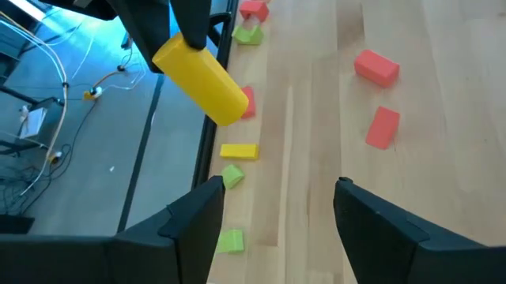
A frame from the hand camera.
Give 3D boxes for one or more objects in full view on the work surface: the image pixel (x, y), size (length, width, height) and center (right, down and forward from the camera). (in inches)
red block: [381, 132], [1.8, 1.3, 1.5], [7.2, -0.7, 14.2] in
red block: [380, 70], [2.5, 1.3, 1.1], [7.7, -4.5, 16.0] in

